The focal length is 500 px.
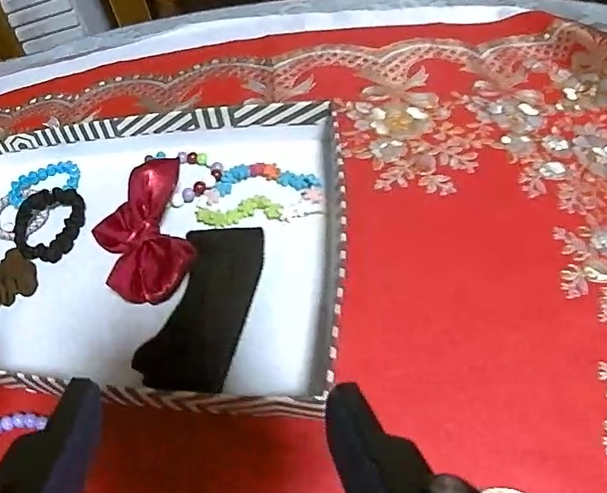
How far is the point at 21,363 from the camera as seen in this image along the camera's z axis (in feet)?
0.928

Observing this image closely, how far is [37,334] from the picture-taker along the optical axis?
29.6 cm

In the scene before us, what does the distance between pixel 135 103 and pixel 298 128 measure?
7.26 inches

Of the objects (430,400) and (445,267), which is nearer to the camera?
(430,400)

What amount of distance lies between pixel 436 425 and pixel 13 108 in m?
0.544

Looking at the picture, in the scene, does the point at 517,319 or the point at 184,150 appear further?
the point at 184,150

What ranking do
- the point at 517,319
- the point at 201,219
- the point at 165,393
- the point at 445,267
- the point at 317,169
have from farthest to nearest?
the point at 317,169 > the point at 201,219 > the point at 445,267 > the point at 517,319 > the point at 165,393

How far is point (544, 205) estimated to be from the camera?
13.10 inches

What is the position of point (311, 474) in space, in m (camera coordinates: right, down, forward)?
(0.008, 0.117, 0.236)

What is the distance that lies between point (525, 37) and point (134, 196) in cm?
43.9

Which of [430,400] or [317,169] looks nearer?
[430,400]

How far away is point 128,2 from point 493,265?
1035 mm

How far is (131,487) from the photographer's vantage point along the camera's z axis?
0.766 feet

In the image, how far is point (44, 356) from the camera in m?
0.285

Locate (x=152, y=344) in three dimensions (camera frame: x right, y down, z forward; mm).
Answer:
(-84, 56, 264)

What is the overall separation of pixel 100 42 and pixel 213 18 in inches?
6.03

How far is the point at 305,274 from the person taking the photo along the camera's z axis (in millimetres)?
311

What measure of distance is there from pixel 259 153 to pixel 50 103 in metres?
0.279

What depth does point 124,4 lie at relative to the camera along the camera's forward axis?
993mm

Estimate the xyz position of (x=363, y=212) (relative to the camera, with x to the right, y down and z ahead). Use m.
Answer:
(0.042, -0.024, 0.342)

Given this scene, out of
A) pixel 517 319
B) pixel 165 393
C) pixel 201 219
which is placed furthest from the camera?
pixel 201 219

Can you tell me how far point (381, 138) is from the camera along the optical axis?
38.8cm

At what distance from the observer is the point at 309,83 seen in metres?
0.442
